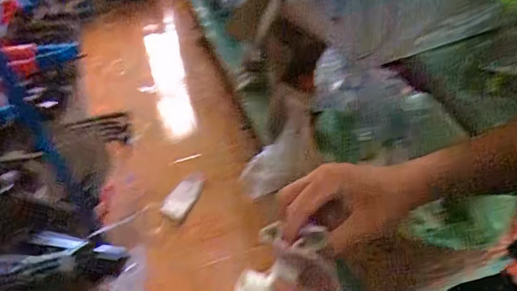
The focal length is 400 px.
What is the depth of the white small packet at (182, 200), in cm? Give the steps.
Endpoints: (199, 173), (168, 218)
Actual span: about 16.7 cm
Span in the image = sqrt((199 - 168)^2 + (218 - 173)^2) = 55 px
Distance = focal length * actual span / span in the image = 400 * 16.7 / 55 = 121.5 cm
